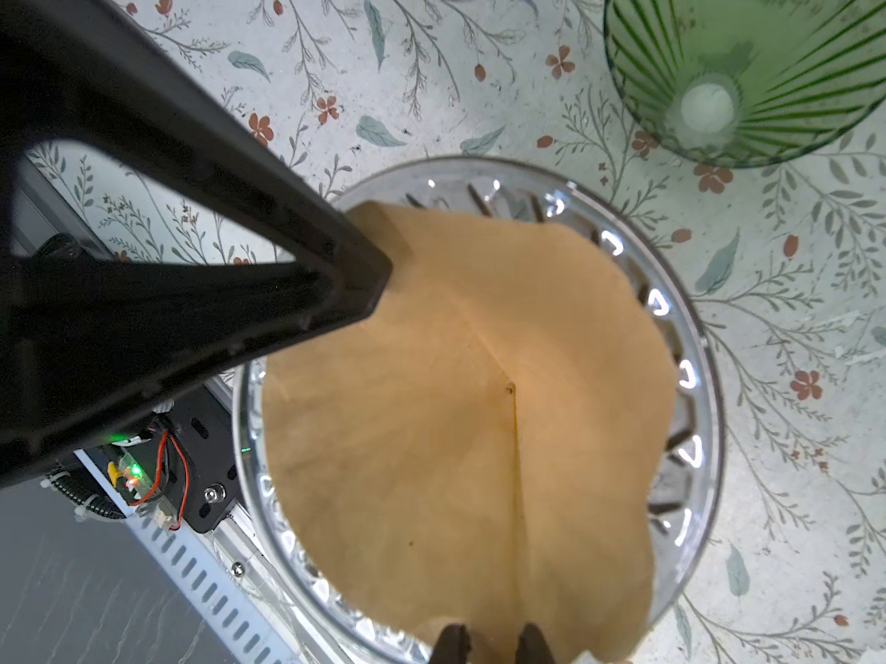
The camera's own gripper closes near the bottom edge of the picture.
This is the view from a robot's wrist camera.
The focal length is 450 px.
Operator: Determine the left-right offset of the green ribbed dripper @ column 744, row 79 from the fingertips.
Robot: 12.1cm to the right
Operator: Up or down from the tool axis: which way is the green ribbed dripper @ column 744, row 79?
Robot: Up
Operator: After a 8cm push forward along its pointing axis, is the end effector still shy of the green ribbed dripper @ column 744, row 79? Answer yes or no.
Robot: Yes
